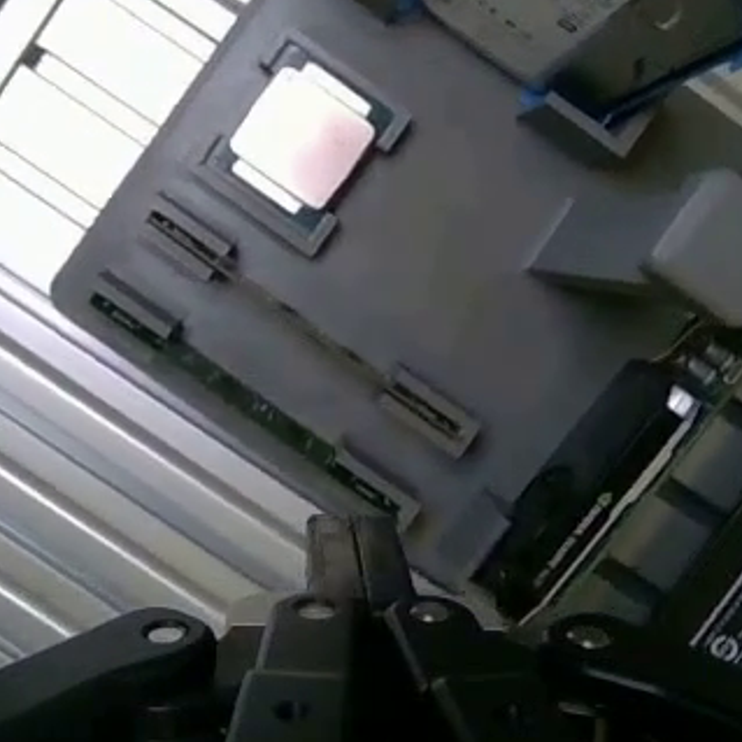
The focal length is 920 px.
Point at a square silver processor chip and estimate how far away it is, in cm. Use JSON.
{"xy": [308, 133], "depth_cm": 33.1}
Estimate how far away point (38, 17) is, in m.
0.352
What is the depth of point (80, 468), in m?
0.359
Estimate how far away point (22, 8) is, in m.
0.353
